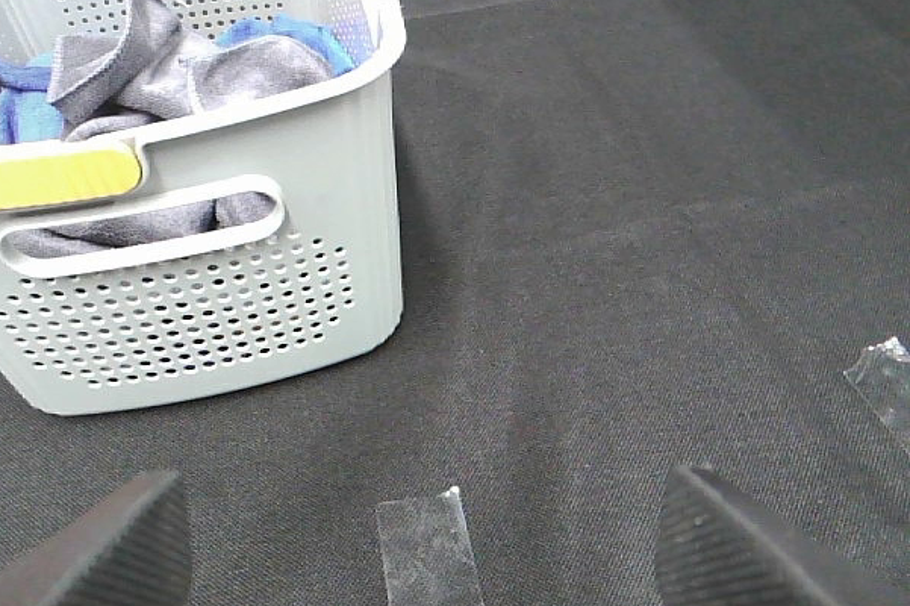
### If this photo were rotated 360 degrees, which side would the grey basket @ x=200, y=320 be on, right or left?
left

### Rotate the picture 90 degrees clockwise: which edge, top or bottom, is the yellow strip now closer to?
top

